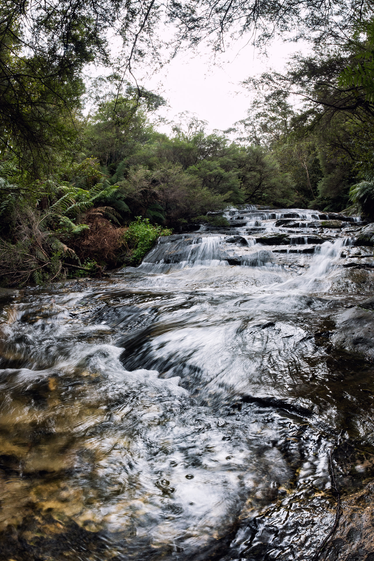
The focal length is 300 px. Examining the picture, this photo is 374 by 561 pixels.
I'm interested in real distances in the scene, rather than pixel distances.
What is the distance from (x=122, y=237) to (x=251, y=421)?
9.44 m

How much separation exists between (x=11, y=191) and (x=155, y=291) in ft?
11.1

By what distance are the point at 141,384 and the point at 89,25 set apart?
4.01m

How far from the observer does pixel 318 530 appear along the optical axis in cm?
135

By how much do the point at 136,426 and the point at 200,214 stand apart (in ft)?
40.6

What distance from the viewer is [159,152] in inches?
609

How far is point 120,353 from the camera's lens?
4.05 metres

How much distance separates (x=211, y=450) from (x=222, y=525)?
544 mm

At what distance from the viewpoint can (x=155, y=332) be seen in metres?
4.51

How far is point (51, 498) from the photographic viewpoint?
64.4 inches

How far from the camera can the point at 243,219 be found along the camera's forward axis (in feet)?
49.8

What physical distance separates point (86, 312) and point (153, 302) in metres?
1.30

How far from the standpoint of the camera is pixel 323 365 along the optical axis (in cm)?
285

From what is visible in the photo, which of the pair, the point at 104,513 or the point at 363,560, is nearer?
the point at 363,560

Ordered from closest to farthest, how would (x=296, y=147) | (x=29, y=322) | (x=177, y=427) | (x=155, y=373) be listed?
(x=177, y=427)
(x=155, y=373)
(x=29, y=322)
(x=296, y=147)

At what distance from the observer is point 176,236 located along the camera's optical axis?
1156cm

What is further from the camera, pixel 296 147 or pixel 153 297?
pixel 296 147

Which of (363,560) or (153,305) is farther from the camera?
(153,305)

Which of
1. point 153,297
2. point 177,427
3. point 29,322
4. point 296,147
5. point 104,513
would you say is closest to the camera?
point 104,513

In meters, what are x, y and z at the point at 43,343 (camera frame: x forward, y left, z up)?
(4.45, 2.09, -0.92)

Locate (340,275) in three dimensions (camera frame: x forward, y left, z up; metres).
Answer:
(6.49, -3.32, 0.10)

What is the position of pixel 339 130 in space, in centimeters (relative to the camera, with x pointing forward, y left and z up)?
(1323, -677, 664)

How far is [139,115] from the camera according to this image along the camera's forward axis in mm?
12642
